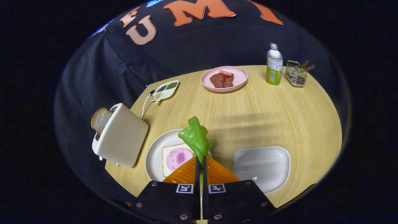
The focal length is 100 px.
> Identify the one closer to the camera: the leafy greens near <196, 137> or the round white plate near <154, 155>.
leafy greens
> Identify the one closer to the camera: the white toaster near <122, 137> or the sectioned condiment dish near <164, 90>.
white toaster
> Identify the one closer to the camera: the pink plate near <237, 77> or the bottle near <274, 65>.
bottle
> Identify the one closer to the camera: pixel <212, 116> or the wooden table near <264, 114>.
wooden table near <264, 114>
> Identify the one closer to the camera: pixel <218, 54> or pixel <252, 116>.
pixel <252, 116>
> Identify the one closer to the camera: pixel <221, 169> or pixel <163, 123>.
pixel <221, 169>
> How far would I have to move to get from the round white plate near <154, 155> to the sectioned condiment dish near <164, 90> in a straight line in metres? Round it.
0.40
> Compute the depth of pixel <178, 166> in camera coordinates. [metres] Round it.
0.21
